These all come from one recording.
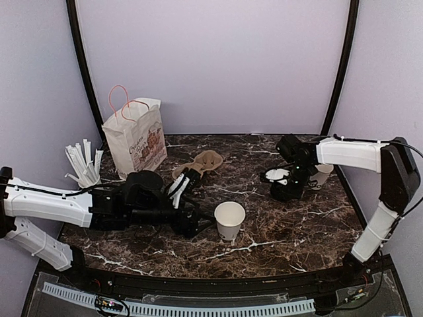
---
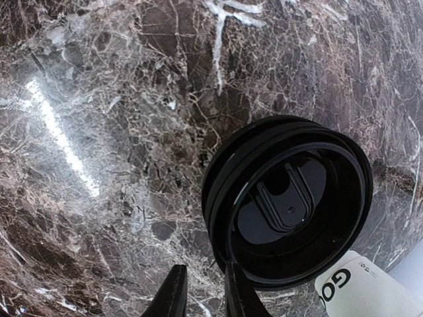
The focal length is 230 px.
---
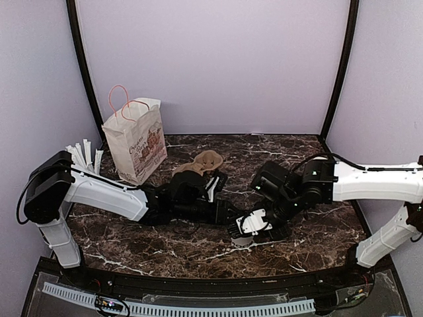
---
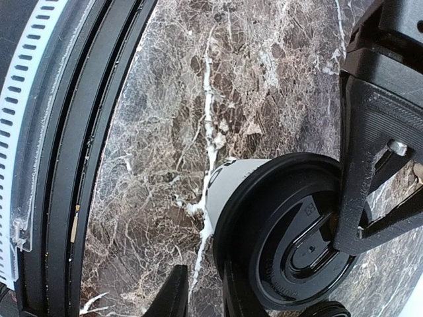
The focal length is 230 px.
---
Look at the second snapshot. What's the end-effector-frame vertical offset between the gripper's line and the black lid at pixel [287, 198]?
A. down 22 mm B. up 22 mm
B
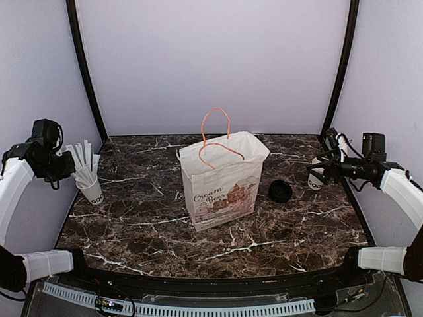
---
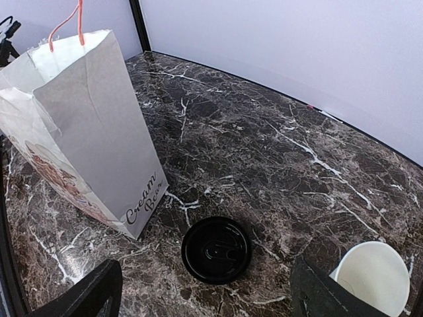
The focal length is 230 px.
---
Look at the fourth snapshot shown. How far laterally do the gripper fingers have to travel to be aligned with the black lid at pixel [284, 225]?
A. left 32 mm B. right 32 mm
B
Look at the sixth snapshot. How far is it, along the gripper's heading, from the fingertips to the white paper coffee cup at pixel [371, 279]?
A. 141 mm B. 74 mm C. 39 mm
C
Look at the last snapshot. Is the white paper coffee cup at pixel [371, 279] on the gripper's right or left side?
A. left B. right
B
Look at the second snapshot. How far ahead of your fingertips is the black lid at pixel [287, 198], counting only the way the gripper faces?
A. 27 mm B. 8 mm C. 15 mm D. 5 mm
A
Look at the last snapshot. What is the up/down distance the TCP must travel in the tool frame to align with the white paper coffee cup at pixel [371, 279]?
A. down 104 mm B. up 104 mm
A
